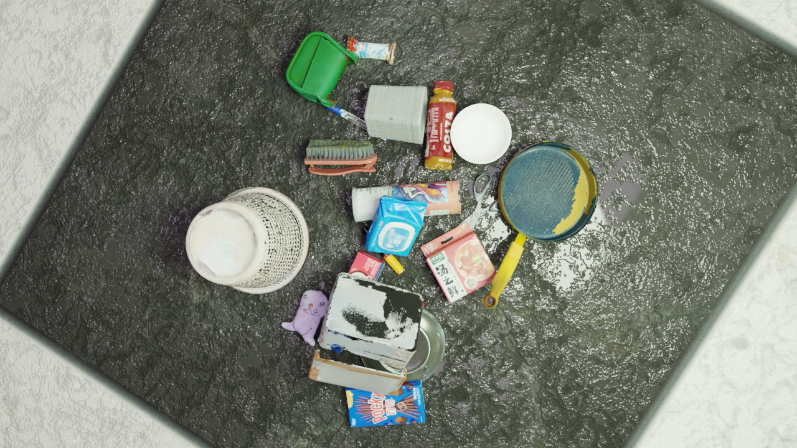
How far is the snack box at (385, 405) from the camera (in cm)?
117.6
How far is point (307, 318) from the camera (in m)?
1.17
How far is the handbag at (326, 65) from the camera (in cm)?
116.3
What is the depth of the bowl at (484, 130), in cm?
114.5
